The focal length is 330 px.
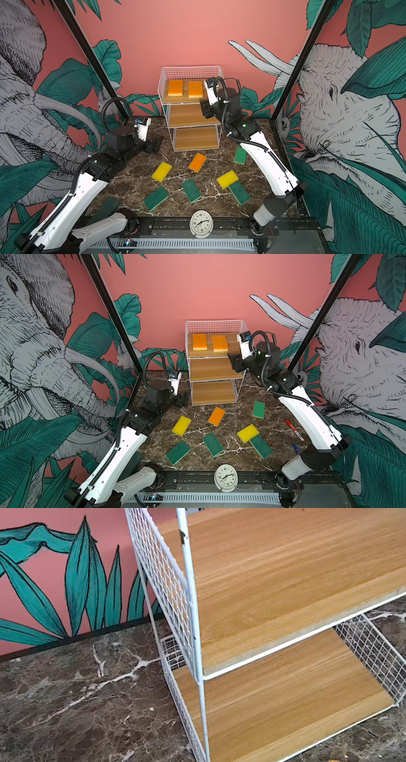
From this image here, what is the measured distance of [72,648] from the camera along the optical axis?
600 mm

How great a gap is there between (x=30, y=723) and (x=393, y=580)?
1.674 ft

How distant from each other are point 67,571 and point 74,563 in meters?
0.018

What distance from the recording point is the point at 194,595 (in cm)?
19.2

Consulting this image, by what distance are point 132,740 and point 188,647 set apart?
11.01 inches

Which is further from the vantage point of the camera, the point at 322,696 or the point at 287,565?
the point at 322,696

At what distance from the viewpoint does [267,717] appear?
47.1cm

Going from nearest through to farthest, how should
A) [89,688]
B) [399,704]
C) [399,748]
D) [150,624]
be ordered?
1. [399,748]
2. [399,704]
3. [89,688]
4. [150,624]

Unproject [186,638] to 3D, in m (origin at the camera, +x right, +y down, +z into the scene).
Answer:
(-0.012, 0.003, 0.257)

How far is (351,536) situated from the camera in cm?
32.7

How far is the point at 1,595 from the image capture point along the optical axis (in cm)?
55.5

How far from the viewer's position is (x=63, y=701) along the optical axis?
53.3 cm

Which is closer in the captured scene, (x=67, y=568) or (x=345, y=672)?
(x=345, y=672)

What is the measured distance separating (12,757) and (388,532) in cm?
54.1

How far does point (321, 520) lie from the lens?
34.8 centimetres

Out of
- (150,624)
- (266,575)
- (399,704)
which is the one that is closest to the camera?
(266,575)

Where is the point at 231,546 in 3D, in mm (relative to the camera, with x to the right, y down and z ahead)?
(28, -81, 333)

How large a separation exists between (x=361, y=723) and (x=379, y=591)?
0.261 meters

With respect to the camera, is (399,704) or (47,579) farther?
(47,579)

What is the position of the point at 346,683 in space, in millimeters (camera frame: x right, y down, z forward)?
(222, 69, 498)

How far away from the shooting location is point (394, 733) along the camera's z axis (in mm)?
455

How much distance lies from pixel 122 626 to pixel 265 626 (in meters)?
0.413

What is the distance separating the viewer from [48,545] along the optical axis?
528 millimetres
